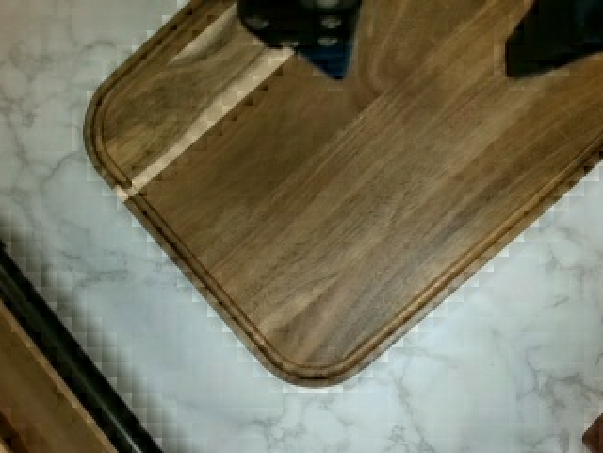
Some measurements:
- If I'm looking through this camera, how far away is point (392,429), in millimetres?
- The camera is 450 mm from point (392,429).
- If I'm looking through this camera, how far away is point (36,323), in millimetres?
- The camera is 390 mm from point (36,323).
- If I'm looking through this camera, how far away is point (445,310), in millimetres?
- The camera is 455 mm from point (445,310).
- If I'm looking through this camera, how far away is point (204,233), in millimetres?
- The camera is 462 mm from point (204,233).
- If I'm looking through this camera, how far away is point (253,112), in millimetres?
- The camera is 464 mm from point (253,112).
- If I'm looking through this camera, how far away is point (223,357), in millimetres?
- The camera is 467 mm from point (223,357).
